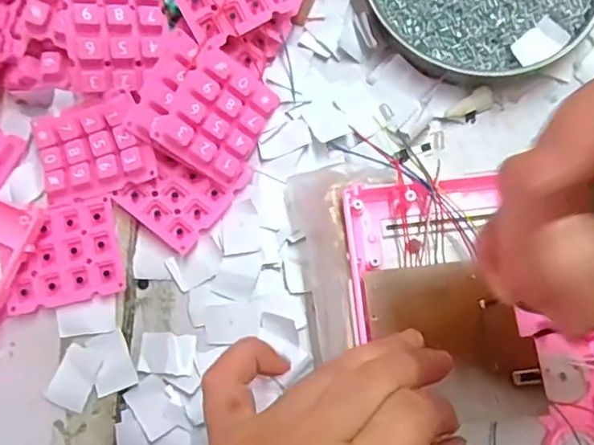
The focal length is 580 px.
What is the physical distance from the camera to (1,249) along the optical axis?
0.296 meters

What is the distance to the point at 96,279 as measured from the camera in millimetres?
296

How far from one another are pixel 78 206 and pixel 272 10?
144 mm

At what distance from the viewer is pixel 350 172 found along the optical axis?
0.295 m

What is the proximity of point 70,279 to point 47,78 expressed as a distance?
105 millimetres

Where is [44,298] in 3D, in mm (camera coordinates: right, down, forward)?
(-126, 38, 296)

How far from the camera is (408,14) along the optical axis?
332 mm

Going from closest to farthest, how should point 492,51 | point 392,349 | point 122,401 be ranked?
point 392,349 → point 122,401 → point 492,51

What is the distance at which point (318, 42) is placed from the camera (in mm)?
334

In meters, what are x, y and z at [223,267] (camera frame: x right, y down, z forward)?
(-0.038, 0.024, 0.306)

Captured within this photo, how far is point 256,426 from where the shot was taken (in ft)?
0.702

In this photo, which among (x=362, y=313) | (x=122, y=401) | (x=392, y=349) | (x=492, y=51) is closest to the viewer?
(x=392, y=349)

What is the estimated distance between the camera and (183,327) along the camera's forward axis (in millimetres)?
305

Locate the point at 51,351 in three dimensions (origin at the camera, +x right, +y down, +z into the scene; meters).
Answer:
(-0.123, 0.065, 0.297)

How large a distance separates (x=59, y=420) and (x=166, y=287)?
0.266 feet

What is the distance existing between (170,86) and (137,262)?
93 mm

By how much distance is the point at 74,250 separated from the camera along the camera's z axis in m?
0.297

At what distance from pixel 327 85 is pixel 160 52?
9.3 cm

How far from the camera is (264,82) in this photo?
324mm

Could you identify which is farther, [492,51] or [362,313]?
[492,51]

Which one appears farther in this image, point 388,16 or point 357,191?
point 388,16

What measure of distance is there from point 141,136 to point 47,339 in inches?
4.42
